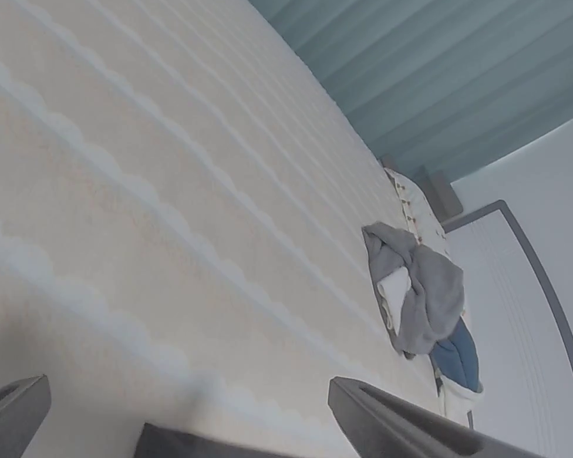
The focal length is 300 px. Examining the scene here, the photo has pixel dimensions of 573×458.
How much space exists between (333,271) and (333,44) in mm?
1247

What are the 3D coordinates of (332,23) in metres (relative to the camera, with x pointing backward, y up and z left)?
(-1.199, 0.863, -0.245)

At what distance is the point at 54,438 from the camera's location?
7.6 cm

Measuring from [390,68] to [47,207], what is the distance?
5.047 feet

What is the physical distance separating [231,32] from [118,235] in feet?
1.68

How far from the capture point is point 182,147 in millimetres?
218

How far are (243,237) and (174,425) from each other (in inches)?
5.69

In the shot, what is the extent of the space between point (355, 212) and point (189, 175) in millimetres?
413

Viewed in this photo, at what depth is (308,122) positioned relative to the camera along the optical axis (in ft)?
1.98

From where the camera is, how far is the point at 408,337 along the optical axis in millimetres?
445

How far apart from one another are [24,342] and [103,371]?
3.7 centimetres

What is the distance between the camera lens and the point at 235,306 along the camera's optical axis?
0.20 metres

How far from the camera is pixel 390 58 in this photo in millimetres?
1301

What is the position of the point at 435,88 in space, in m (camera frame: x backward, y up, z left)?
(-1.390, 0.648, -0.740)

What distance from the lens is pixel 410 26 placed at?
1.20m

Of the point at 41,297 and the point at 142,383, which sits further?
the point at 142,383

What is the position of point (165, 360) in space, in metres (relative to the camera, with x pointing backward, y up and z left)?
(-0.134, -0.066, 0.057)

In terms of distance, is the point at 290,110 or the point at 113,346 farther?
the point at 290,110

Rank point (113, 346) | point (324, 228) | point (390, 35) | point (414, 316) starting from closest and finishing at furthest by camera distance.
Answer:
1. point (113, 346)
2. point (324, 228)
3. point (414, 316)
4. point (390, 35)

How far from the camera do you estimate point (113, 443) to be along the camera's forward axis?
0.311ft

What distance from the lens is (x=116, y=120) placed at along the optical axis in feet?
0.56

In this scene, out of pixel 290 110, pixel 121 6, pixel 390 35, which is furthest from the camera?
pixel 390 35

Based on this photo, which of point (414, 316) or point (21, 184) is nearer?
point (21, 184)
